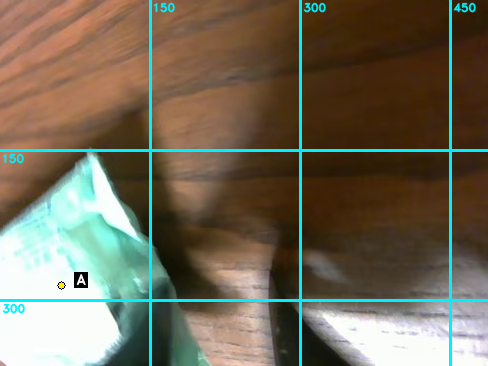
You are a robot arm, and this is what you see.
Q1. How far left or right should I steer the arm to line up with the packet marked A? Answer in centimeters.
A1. Left by 5.1 centimetres.

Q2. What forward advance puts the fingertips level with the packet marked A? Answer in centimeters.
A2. 1.5 centimetres.

